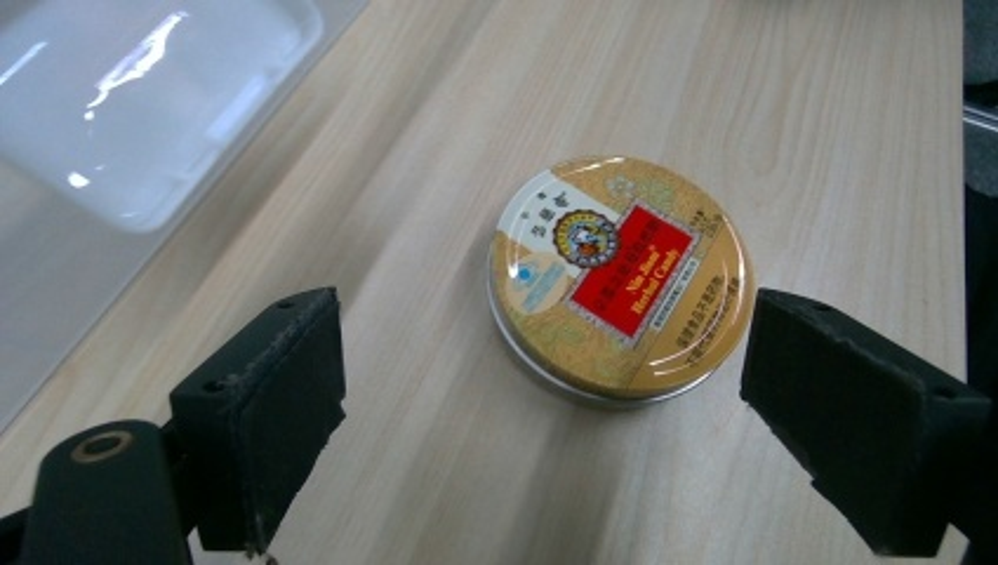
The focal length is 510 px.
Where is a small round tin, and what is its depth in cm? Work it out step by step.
Position in the image: (622, 283)
Endpoints: (524, 186), (710, 373)
Apparent span = sqrt((710 - 524)**2 + (373 - 186)**2) = 264 px
Real span ~ 6.9 cm
Distance from the camera = focal length * real span / apparent span = 510 * 6.9 / 264 = 13.3 cm
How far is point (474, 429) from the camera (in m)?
0.138
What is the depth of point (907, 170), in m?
0.186
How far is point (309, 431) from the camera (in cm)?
7.9
